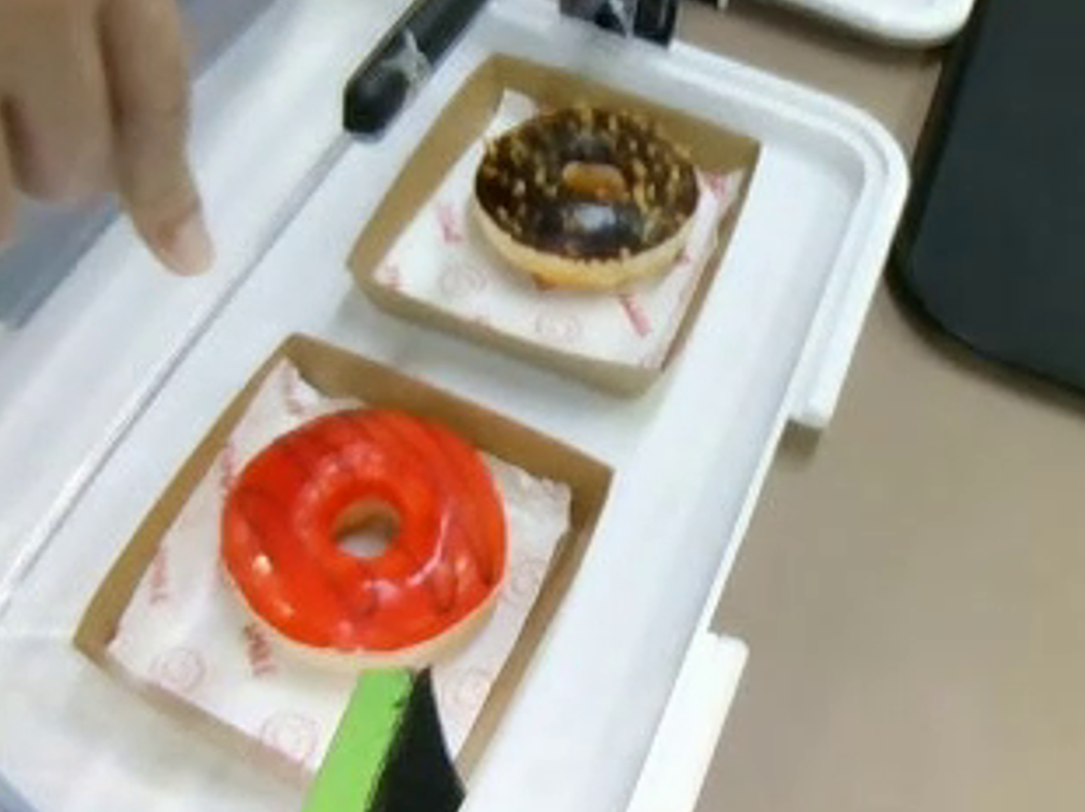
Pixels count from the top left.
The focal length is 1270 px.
How wide is the chocolate donut seen at <589, 197> where the fingers would close on it?
1: 9 centimetres
2: 18 centimetres
1
Which of the chocolate donut seen at <589, 197> and the white display tray seen at <603, 740> is the camera farther from?
1: the chocolate donut
2: the white display tray
1
Tell me the distance from the camera to the red-glazed donut seen at <348, 470>.
1: 61 centimetres
2: 40 centimetres
2
